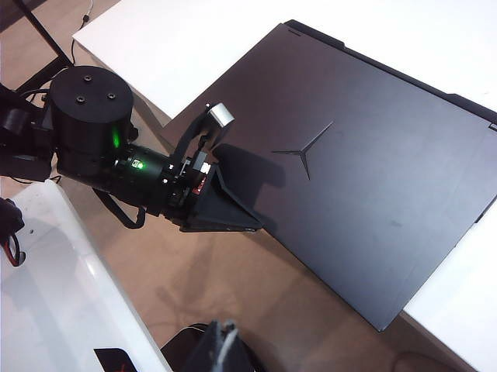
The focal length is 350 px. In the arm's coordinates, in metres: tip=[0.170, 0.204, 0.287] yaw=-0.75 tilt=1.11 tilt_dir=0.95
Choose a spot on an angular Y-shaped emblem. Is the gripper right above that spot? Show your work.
Angular Y-shaped emblem: at (304, 152)
Where the gripper would land: below the image
Gap right in the image ~ 0.005 m
Gap up in the image ~ 0.225 m
Image right, in the arm's axes = (cos(yaw), sin(yaw)) = (cos(-0.75), sin(-0.75)) = (0.732, -0.682)
Image up, in the arm's axes = (-sin(yaw), cos(yaw)) = (0.682, 0.732)
Move = gap right * image right + gap up * image up = 0.005 * (0.732, -0.682) + 0.225 * (0.682, 0.732) = (0.157, 0.161) m
Goal = tip + move = (0.170, 0.204) + (0.157, 0.161) = (0.327, 0.365) m
Length of the move = sqrt(0.157**2 + 0.161**2) = 0.225 m
Lined up (within 0.02 m)? 0.225 >= 0.02, so no
